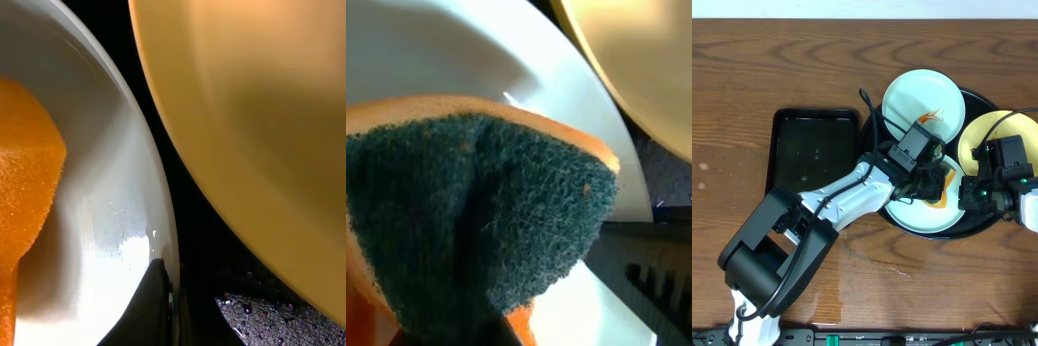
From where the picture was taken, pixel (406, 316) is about 0.072m away.
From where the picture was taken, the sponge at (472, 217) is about 0.074m away.
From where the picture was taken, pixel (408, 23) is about 0.104m away.
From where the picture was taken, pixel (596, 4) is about 0.143m away.
